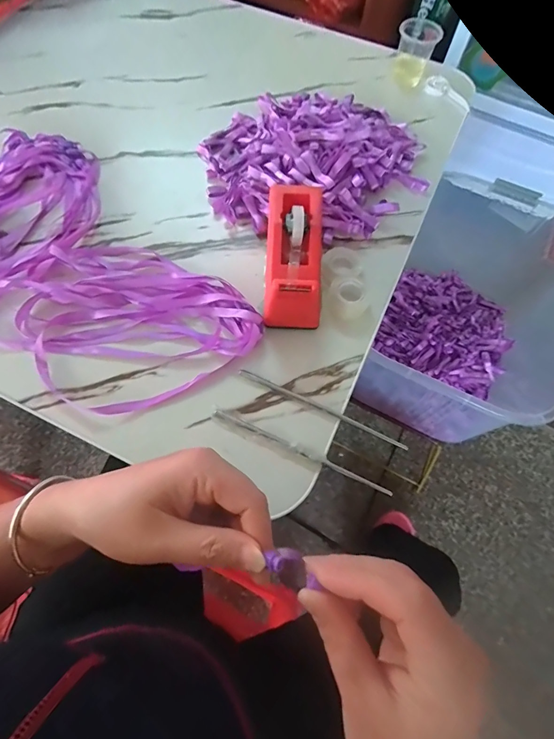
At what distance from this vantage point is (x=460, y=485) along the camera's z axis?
107.4cm

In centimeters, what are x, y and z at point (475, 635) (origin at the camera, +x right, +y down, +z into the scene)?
(50.0, 66.9, 92.2)

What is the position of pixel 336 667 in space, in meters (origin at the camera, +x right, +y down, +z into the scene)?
(0.027, 0.134, 0.165)

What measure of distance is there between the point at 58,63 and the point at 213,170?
0.438 m

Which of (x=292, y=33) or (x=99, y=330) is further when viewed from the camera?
(x=292, y=33)

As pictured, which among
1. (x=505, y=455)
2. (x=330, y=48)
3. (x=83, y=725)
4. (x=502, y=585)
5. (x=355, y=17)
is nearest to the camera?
(x=83, y=725)

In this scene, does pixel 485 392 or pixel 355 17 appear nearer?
pixel 485 392

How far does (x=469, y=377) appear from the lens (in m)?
0.754

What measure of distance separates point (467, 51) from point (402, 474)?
1.368 meters

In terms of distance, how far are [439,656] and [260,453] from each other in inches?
8.85

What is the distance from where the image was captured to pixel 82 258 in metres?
0.442

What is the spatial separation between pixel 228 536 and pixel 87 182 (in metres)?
0.499

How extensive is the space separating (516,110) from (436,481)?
4.227ft

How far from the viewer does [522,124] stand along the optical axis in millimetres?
1279

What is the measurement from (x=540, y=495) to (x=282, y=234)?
1149 millimetres

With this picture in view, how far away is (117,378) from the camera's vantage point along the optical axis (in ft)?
1.247

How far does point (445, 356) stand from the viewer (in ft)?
2.459

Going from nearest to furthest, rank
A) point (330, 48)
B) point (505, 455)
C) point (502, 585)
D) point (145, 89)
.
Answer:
1. point (145, 89)
2. point (330, 48)
3. point (502, 585)
4. point (505, 455)

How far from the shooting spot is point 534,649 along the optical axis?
36.24 inches

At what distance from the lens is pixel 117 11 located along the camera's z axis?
0.659 m

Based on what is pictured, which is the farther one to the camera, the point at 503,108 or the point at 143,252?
the point at 503,108

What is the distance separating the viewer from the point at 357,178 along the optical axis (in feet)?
1.509

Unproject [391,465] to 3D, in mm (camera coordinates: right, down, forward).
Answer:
(339, 284, 1089)
